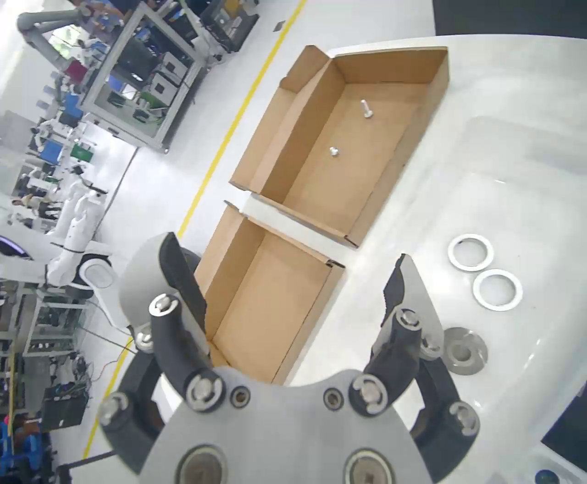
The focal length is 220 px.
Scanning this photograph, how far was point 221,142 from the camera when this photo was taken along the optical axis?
203.8cm

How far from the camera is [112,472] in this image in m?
0.51

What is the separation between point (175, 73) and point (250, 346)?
3.21m

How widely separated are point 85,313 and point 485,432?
161.43 inches

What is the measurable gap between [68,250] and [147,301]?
1236 millimetres

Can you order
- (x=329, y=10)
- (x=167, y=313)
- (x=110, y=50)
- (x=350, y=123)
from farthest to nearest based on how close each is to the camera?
(x=110, y=50)
(x=329, y=10)
(x=350, y=123)
(x=167, y=313)

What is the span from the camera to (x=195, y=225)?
194.5cm

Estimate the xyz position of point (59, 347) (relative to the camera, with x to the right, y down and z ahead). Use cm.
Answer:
(-333.5, 150.8, 295.3)

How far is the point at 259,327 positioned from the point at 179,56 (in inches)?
132.40

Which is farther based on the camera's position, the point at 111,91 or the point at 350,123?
the point at 111,91

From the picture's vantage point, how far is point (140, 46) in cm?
249.3

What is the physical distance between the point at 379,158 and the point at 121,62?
3.40 metres

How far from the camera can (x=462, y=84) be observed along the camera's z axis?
0.33 meters

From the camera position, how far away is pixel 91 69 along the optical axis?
2.00 metres

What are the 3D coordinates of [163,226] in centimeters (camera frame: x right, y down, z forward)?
(-128.1, -19.6, 226.4)

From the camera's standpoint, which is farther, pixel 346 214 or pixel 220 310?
pixel 220 310

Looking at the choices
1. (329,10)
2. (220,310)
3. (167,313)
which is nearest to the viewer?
(167,313)

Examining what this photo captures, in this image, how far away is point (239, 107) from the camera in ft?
6.62

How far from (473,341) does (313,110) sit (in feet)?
1.52

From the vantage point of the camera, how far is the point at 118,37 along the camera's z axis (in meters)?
1.96

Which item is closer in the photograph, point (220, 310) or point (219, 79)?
point (220, 310)

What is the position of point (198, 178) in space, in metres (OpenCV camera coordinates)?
(-0.847, -0.638, 2.102)

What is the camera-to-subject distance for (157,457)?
0.154 ft
